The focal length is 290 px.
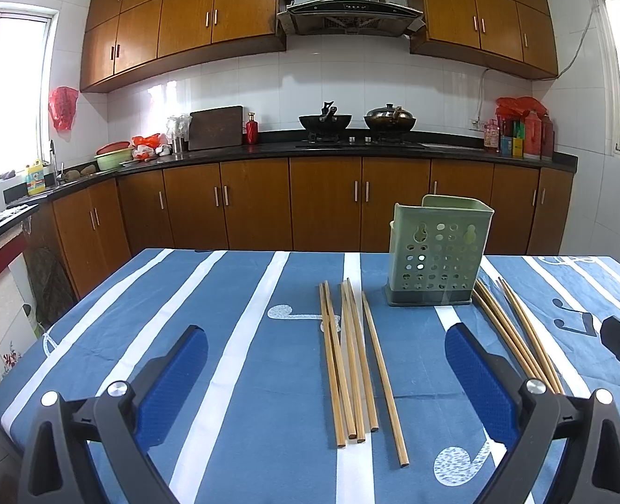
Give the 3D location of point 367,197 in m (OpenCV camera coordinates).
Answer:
(0.298, -0.285, 1.466)

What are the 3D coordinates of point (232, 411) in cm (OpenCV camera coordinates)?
(-7.3, 14.7, 22.8)

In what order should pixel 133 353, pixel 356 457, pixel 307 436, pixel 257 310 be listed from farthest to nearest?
pixel 257 310 > pixel 133 353 > pixel 307 436 > pixel 356 457

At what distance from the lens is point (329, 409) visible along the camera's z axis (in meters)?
0.23

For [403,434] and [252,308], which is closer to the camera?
[403,434]

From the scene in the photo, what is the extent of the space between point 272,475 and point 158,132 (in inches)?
92.68

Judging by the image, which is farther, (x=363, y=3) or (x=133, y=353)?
(x=363, y=3)

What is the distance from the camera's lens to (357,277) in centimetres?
45.5

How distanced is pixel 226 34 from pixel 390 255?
170.5cm

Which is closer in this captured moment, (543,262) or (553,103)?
(543,262)

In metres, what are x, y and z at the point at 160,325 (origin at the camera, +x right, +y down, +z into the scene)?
(-0.204, 0.099, 0.341)

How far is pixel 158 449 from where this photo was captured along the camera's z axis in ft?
0.59

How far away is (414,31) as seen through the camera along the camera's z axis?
4.561ft

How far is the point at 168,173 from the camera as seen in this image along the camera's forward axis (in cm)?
145.8

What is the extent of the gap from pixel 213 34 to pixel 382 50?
1.14 metres

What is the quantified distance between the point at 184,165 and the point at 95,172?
102.9 centimetres

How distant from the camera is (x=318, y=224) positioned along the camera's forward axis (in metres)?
1.54

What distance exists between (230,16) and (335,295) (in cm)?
177.4

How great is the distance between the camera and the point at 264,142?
6.151ft

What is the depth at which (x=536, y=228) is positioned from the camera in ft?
4.74

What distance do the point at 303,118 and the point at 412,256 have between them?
1.43 m

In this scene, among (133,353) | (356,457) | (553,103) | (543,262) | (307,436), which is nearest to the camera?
(356,457)

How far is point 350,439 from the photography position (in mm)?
199
